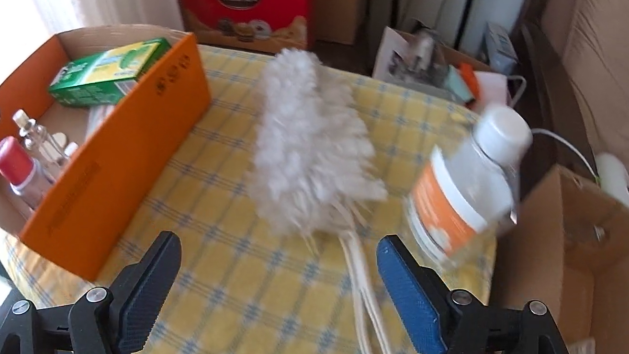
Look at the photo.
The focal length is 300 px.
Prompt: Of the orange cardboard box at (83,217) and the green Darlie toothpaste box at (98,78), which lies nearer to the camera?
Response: Pretty sure it's the orange cardboard box.

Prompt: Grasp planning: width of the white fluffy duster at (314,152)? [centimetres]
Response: Best guess: 8.8 cm.

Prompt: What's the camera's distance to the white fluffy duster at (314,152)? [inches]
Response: It's 8.1 in away.

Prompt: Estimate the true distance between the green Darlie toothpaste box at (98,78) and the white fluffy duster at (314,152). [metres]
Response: roughly 0.231 m

